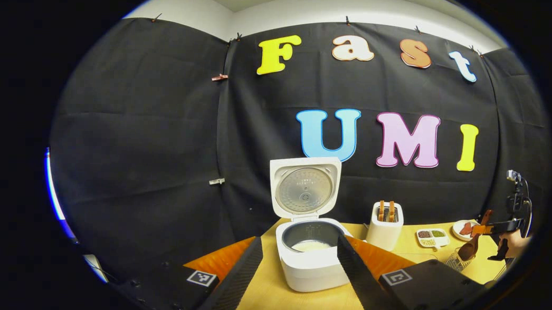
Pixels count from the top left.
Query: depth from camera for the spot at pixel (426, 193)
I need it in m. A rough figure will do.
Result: Around 0.56 m
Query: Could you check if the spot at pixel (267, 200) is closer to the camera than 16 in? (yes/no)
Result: No
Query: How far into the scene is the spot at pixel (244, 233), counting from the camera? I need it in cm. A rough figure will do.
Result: Around 104 cm
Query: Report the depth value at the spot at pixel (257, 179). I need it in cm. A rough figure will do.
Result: Around 102 cm
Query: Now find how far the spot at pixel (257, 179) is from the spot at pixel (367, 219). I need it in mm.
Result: Around 691 mm
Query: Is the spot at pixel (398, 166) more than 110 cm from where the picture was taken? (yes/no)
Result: No
